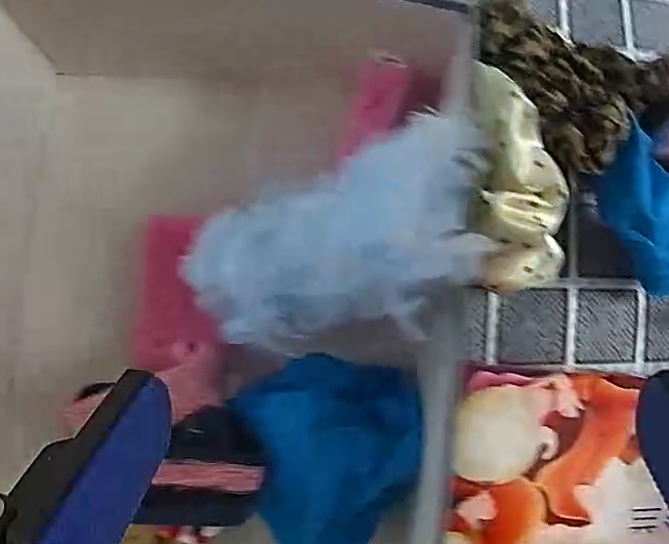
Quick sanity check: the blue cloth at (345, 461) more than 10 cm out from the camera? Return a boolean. True
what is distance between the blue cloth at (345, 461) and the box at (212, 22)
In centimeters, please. It's about 18 cm.
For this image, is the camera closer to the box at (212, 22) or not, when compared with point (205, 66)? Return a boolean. True
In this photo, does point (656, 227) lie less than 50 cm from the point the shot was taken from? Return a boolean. True
